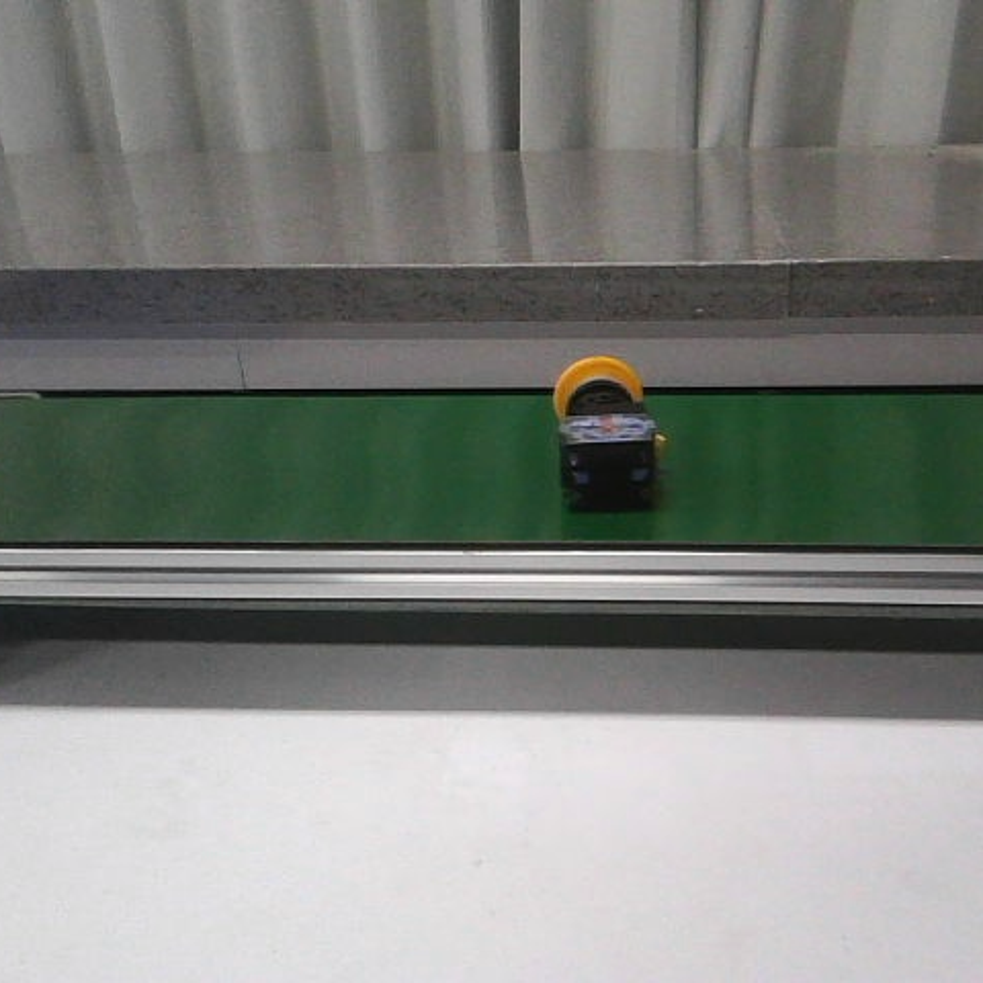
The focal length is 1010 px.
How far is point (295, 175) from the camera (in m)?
1.282
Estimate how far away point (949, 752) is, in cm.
35.6
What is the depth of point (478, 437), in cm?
44.5
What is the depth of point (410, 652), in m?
0.416
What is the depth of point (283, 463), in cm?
42.4
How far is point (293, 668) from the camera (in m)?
0.407
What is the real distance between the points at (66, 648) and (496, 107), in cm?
97.5
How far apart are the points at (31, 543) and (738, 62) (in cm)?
102.2
